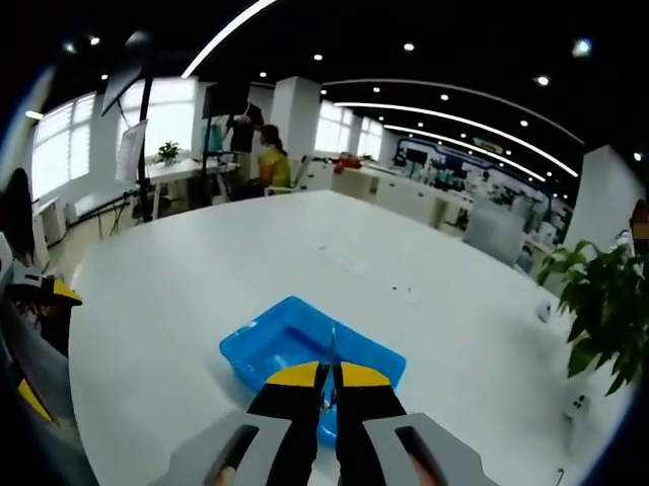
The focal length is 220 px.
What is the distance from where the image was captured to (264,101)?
11.710 ft

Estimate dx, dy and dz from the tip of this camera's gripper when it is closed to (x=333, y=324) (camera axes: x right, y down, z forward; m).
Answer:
(0.003, 0.017, 0.119)

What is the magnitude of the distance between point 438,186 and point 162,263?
214.73 inches

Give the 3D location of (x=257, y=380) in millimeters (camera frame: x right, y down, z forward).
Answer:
(-64, 113, 166)

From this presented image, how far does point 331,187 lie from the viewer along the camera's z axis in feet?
10.073

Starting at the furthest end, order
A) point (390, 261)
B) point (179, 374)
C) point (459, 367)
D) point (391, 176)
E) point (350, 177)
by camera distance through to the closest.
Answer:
point (350, 177)
point (391, 176)
point (390, 261)
point (459, 367)
point (179, 374)

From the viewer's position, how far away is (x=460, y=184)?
4.258 m

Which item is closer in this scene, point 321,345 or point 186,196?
point 321,345

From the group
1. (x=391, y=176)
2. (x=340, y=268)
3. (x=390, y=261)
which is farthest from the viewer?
(x=391, y=176)

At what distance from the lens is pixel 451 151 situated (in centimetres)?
456.1

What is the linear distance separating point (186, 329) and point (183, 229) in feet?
1.257

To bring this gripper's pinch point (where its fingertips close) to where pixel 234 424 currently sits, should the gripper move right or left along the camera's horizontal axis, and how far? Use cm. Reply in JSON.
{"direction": "left", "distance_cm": 3.2}

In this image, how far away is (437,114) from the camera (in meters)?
3.442

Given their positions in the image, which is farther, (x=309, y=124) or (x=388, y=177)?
(x=309, y=124)

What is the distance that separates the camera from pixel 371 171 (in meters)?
3.035

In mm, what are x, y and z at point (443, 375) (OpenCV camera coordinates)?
(166, 168, 239)

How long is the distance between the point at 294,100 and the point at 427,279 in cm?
388.5

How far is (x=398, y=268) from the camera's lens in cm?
49.1

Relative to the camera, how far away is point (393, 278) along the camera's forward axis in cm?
44.7

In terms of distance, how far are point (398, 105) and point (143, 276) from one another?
5393mm

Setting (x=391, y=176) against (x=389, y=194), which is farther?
(x=391, y=176)

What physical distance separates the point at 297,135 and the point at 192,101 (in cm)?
232.7

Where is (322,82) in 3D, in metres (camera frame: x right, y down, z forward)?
(-0.080, -3.428, 3.130)

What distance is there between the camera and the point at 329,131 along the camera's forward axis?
4.998 meters

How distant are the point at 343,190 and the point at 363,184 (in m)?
0.509

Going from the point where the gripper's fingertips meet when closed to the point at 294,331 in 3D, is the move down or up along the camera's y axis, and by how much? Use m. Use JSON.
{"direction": "down", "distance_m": 0.040}

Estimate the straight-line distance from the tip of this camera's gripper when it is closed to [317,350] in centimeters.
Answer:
14.7
